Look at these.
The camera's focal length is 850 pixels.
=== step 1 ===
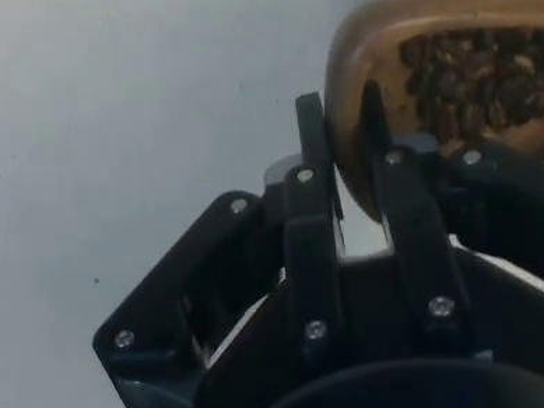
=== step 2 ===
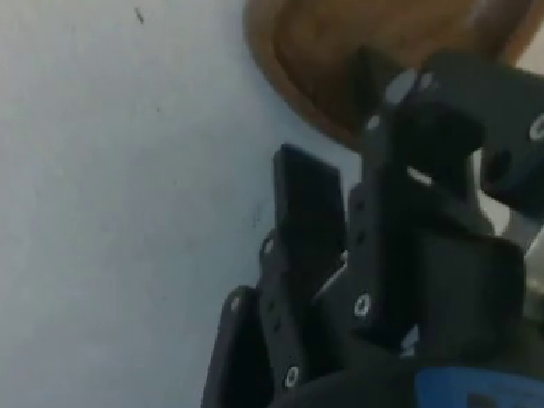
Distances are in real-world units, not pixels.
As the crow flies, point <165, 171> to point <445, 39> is 0.110 metres.
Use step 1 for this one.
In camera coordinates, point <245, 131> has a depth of 0.441 metres.
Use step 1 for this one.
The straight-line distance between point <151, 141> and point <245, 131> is 0.052 metres.
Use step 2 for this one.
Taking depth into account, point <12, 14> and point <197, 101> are 0.066 metres apart.
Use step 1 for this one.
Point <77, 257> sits 0.500 metres from the camera.
